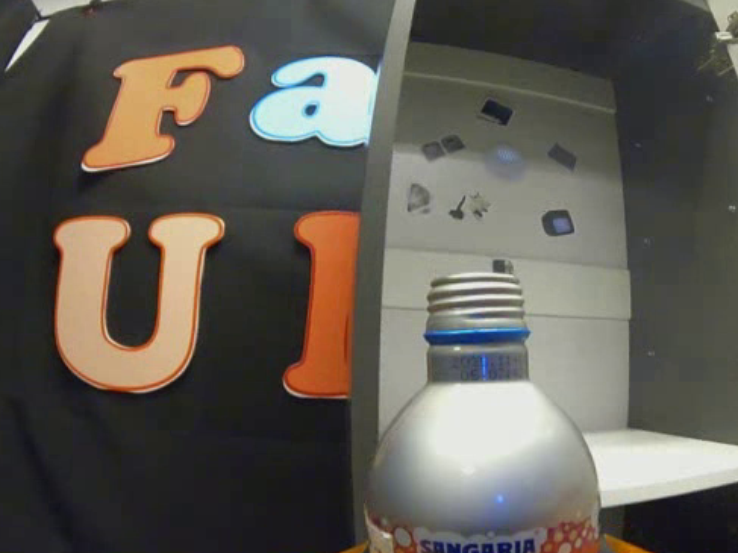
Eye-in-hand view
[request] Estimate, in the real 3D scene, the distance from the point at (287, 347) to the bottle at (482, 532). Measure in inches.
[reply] approx. 25.2 inches
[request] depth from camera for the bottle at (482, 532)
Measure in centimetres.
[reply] approx. 8.7 centimetres
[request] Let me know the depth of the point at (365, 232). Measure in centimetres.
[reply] approx. 25.9 centimetres
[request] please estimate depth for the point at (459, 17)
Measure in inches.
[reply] approx. 22.5 inches
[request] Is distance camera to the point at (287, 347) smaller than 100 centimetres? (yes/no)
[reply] yes
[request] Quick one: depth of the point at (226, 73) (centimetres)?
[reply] approx. 83.9 centimetres
